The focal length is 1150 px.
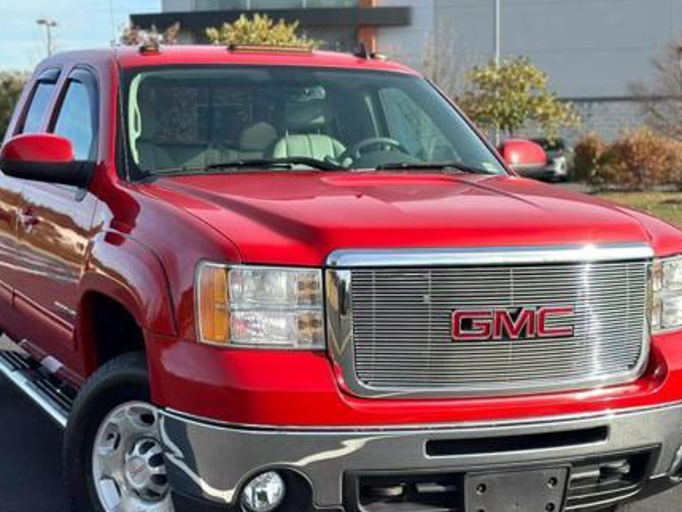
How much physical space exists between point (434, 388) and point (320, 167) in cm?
153

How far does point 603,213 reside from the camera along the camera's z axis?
13.2ft

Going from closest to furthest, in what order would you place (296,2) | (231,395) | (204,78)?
(231,395) < (204,78) < (296,2)

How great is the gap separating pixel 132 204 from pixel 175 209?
0.34 metres

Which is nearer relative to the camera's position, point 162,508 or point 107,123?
point 162,508

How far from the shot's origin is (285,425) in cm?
348

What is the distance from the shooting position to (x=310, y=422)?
3.48 metres

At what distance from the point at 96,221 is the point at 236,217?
2.82 ft

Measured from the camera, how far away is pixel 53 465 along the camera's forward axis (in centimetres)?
578

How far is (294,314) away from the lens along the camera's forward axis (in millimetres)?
3577

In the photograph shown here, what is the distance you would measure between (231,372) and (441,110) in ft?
8.06

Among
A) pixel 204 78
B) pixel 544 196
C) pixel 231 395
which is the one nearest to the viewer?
pixel 231 395

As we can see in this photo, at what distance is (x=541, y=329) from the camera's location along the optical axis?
12.2ft

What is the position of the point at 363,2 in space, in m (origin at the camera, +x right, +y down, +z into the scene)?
(0.80, -9.11, 41.52)

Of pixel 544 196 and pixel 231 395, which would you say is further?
pixel 544 196

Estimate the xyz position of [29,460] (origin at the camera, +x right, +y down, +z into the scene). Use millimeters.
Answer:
(-1605, 1052, 5865)

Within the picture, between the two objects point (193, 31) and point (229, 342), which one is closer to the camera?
point (229, 342)

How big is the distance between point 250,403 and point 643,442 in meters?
1.35

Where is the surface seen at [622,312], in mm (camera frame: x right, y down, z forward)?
(957, 192, 3894)

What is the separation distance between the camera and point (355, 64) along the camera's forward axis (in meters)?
5.66

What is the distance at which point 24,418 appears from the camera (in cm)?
675

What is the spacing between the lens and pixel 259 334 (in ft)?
11.8

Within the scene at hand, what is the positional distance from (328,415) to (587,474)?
36.1 inches
